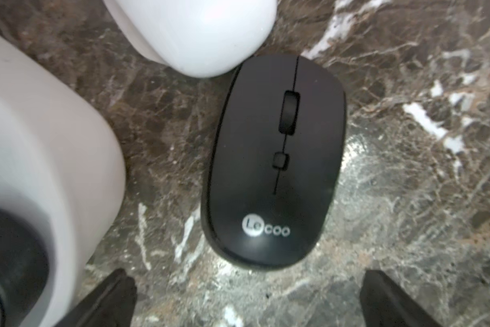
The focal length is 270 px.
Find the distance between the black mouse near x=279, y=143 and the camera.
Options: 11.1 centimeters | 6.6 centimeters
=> 11.1 centimeters
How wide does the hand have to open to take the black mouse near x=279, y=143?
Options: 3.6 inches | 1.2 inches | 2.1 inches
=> 2.1 inches
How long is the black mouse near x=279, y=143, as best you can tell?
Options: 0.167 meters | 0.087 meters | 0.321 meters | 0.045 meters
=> 0.087 meters
